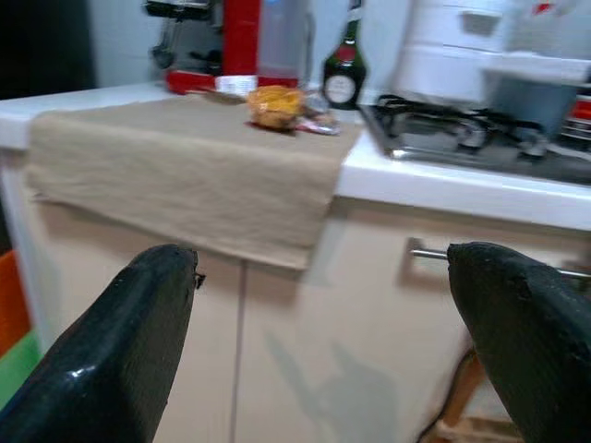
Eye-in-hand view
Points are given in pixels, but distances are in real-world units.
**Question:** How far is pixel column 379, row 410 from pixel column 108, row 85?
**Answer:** The 3D distance between pixel column 379, row 410 and pixel column 108, row 85 comes to 35.4 inches.

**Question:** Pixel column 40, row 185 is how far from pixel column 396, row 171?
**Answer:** A string stretched from pixel column 396, row 171 to pixel column 40, row 185 would measure 15.4 inches.

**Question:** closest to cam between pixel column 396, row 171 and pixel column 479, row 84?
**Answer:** Looking at pixel column 396, row 171 and pixel column 479, row 84, the camera sits closer to pixel column 396, row 171.

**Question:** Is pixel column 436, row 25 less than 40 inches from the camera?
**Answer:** Yes.

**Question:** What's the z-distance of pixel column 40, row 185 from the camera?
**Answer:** The camera sees pixel column 40, row 185 at a depth of 16.3 inches.

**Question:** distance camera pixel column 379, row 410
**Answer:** From where the picture was taken, pixel column 379, row 410 is about 20.9 inches away.

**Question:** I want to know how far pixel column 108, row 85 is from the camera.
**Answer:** Measured from the camera, pixel column 108, row 85 is 35.2 inches away.

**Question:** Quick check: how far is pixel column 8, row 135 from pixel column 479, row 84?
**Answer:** The distance from pixel column 8, row 135 to pixel column 479, row 84 is 26.7 inches.

